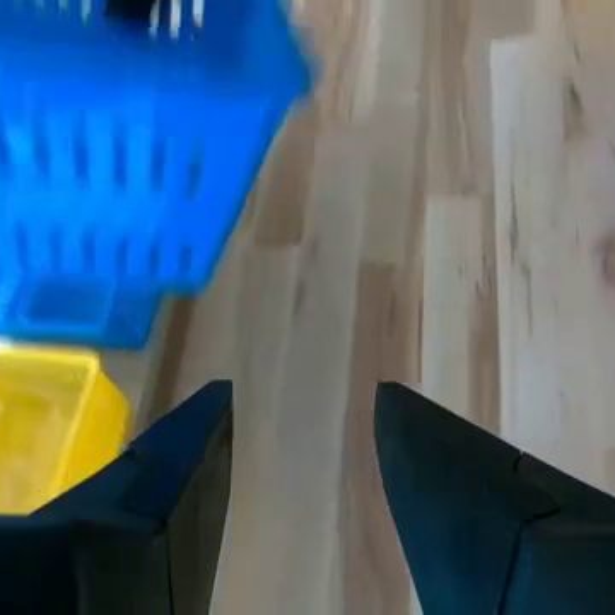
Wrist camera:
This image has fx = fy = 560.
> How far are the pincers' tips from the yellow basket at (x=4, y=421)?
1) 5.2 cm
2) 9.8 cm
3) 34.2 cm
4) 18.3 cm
3
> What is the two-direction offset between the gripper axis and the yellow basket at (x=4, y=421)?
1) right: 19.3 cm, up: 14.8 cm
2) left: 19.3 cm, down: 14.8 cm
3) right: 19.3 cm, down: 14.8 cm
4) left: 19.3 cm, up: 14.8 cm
2
